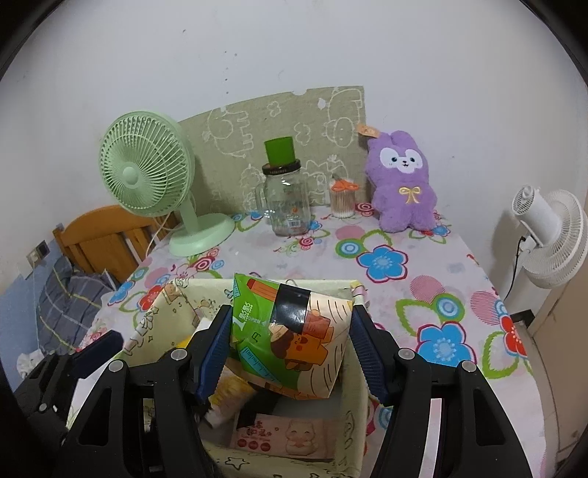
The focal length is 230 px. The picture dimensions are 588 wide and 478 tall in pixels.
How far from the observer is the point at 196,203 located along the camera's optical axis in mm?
588

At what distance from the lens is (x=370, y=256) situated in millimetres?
354

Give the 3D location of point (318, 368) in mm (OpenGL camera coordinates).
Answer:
(13, -57, -100)

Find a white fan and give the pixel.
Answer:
[551, 235]

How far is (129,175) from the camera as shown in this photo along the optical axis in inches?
11.79

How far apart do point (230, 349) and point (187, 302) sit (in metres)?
0.144

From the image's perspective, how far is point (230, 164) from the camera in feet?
1.697

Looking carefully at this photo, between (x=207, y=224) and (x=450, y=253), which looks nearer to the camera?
(x=450, y=253)

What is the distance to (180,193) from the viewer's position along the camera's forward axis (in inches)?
14.42

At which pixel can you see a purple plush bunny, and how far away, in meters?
[402,184], 0.368 meters

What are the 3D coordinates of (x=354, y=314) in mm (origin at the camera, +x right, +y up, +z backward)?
(31, -31, -108)

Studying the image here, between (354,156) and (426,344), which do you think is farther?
(354,156)

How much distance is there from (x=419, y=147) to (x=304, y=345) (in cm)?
52.4

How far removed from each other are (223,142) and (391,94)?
1.337ft

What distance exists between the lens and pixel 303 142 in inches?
18.48

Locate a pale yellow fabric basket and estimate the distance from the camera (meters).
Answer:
[165, 313], 0.199 meters

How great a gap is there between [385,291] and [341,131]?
357mm

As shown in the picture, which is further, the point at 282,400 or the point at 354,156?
the point at 354,156

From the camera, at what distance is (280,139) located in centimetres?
36.4

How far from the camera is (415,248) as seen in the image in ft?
1.139
